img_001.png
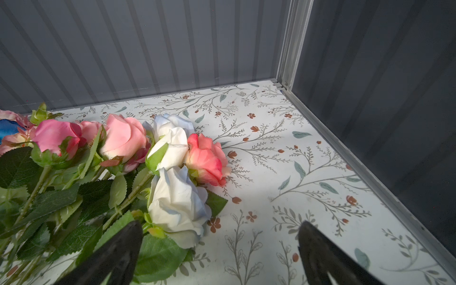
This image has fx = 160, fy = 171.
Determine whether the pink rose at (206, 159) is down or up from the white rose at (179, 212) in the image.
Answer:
Up
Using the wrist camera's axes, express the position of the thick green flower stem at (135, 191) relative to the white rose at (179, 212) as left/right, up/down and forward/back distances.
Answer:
62mm to the left, 5mm up, 42mm forward
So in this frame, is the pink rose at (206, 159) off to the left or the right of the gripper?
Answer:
Left
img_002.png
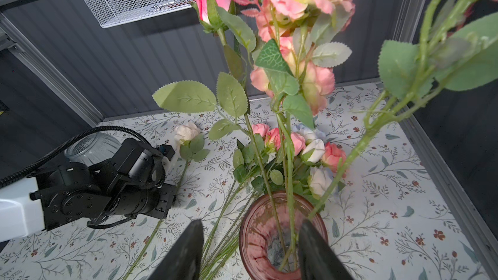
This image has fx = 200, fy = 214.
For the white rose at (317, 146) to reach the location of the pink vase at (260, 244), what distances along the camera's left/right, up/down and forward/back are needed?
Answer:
145mm to the left, 84mm down, 221mm back
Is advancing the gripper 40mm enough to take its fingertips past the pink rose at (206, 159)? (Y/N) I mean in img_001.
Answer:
N
